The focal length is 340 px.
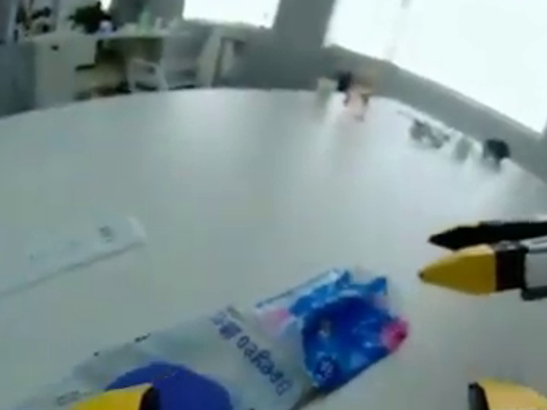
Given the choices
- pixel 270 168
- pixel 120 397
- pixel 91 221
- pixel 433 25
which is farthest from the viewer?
pixel 433 25

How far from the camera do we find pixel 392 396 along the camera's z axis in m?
0.25

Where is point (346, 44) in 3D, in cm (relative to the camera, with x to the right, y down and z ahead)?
(52.6, -124.4, 239.2)

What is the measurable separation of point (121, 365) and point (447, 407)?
0.930 feet

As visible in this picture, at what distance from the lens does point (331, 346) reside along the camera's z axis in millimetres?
275

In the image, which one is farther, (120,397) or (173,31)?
(173,31)

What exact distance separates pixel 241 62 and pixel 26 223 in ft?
8.52

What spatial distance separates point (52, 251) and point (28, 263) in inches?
1.31

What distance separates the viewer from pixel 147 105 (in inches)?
31.02

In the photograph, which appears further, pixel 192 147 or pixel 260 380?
pixel 192 147

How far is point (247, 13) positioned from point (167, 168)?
3.10 metres

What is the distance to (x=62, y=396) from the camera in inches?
7.17

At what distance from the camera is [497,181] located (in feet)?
3.04

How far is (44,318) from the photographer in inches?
9.75

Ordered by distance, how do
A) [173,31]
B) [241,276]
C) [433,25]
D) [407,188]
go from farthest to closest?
[173,31]
[433,25]
[407,188]
[241,276]

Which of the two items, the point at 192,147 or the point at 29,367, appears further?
the point at 192,147

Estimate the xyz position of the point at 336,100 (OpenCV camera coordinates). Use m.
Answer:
(0.231, -0.398, 1.249)

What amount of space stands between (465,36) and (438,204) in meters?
1.80

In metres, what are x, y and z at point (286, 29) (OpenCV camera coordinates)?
(0.083, -1.534, 2.724)

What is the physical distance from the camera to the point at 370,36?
223.8 cm

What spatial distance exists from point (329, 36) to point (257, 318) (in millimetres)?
2643

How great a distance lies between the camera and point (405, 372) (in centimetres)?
27.7

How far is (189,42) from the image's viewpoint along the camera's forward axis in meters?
2.61
